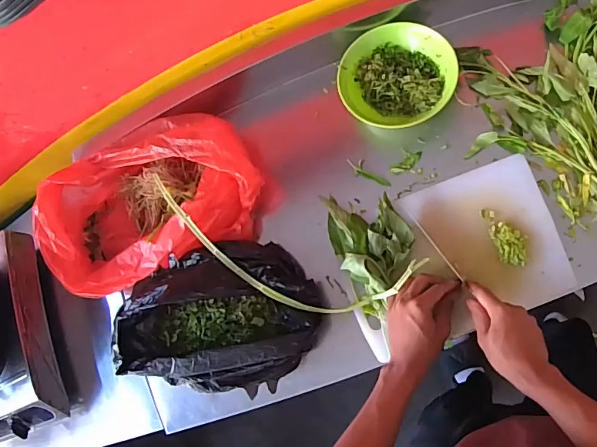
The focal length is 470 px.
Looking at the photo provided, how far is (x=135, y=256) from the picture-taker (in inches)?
28.64

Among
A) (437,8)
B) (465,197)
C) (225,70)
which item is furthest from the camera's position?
(225,70)

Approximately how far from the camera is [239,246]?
68.3 centimetres

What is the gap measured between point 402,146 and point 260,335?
0.343 metres

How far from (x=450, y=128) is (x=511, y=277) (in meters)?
0.238

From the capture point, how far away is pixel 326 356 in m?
0.665

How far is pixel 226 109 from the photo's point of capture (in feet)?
2.711

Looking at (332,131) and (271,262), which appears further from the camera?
(332,131)

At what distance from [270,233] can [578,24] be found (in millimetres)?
587

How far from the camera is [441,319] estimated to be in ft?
1.906

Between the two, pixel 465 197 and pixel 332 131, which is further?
pixel 332 131

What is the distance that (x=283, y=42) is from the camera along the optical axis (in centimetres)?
80.3

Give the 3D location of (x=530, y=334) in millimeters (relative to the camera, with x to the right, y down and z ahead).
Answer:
(268, 134, 496)

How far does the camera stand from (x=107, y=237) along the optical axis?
0.816 meters

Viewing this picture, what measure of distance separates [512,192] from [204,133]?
477 millimetres

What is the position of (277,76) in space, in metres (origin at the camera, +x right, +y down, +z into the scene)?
(-0.049, -0.254, 0.810)

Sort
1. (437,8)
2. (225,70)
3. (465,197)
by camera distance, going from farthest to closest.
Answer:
(225,70)
(437,8)
(465,197)

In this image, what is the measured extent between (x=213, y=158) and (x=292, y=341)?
0.927 ft

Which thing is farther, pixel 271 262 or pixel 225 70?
pixel 225 70

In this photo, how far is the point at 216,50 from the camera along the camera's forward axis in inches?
27.70

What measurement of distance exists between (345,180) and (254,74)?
26.5 centimetres

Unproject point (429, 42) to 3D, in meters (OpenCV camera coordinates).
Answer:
(0.182, -0.277, 0.660)

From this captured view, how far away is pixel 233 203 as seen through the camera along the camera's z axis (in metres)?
0.707
